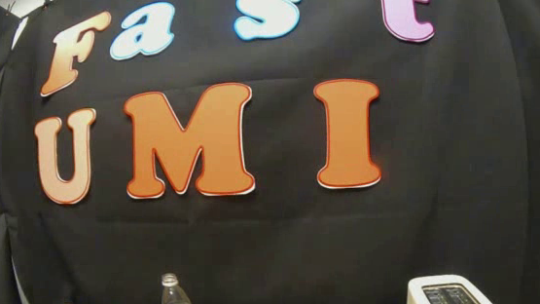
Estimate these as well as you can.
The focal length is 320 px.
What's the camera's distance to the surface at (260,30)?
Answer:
812 millimetres.
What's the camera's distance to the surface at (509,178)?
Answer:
690 millimetres.
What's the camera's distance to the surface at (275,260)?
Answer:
751 millimetres.
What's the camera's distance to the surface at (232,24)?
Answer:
823 millimetres.
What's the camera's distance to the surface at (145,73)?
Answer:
831 millimetres.
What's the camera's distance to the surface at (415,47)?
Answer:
771 millimetres.
